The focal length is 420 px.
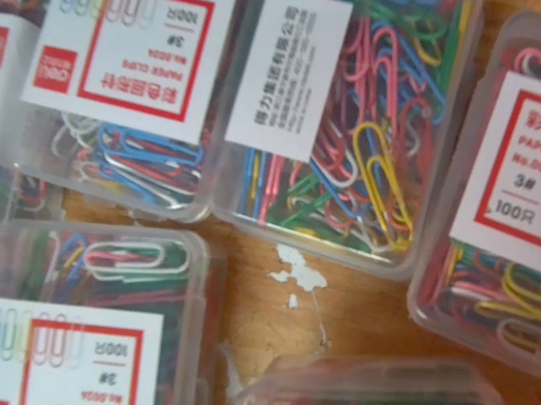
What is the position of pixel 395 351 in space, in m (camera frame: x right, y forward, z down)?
(0.032, 0.103, 0.036)

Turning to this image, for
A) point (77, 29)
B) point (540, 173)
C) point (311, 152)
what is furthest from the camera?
point (77, 29)

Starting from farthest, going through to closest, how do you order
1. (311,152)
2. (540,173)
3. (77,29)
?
(77,29) → (311,152) → (540,173)

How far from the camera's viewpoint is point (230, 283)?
12.3 centimetres

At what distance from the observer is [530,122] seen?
0.079 meters

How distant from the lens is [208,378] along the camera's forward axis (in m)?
0.118

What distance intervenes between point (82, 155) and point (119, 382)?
52 mm

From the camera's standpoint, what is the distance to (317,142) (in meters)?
0.097

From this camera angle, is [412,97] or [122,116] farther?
[122,116]

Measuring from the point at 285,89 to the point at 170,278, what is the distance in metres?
0.049

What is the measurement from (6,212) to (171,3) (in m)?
0.063

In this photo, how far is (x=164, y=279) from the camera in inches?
4.16

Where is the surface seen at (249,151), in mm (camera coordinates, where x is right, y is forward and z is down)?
(-4, 103, -11)

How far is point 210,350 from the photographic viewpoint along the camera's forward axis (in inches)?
4.71

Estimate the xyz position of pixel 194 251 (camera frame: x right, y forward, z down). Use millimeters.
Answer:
(-16, 106, 11)

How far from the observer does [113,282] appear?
0.357 feet

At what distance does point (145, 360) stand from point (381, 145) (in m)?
0.069

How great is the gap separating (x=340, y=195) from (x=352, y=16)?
3.8 cm

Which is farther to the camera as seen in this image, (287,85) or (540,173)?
(287,85)

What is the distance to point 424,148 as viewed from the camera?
88mm

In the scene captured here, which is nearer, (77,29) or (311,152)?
(311,152)

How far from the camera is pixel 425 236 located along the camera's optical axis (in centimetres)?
8.6

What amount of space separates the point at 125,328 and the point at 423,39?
0.091 m
